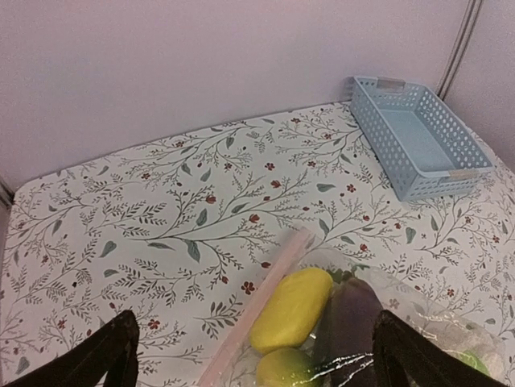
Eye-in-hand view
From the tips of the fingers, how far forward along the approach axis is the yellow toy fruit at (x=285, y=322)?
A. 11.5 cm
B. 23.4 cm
A
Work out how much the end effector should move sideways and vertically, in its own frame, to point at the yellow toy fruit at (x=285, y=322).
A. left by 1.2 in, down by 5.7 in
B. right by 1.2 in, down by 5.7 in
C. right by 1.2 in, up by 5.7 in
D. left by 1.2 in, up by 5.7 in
B
